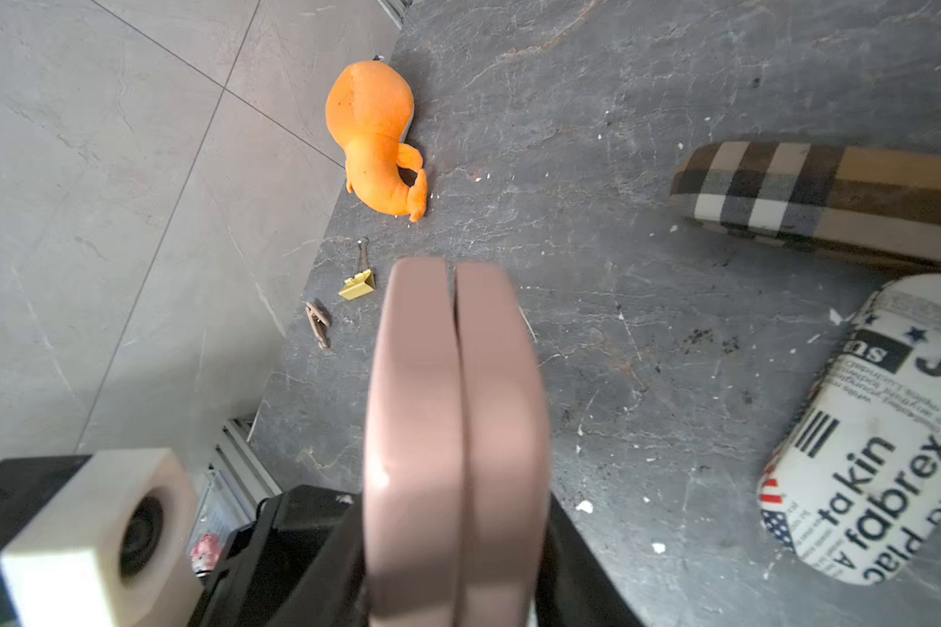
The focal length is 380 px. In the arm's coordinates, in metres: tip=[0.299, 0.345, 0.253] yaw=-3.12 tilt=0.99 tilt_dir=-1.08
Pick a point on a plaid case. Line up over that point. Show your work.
Plaid case: at (872, 207)
Where the gripper would land: (648, 469)
Offset right in the picture ≈ 0.147 m
Offset up in the picture ≈ 0.133 m
Picture right, in the arm's axes = (cos(yaw), sin(yaw)) = (cos(-3.12), sin(-3.12)) = (-1.000, -0.022)
Picture up, in the arm's axes = (-sin(yaw), cos(yaw)) = (0.022, -1.000)
Move = offset right * picture right + offset up * picture up = 0.147 * (-1.000, -0.022) + 0.133 * (0.022, -1.000) = (-0.144, -0.136) m
Goal = tip + move = (0.299, 0.345) + (-0.144, -0.136) = (0.155, 0.209) m
Distance to move = sqrt((-0.144)^2 + (-0.136)^2) = 0.198 m
Lined up before the move (within 0.02 m)? 0.198 >= 0.02, so no
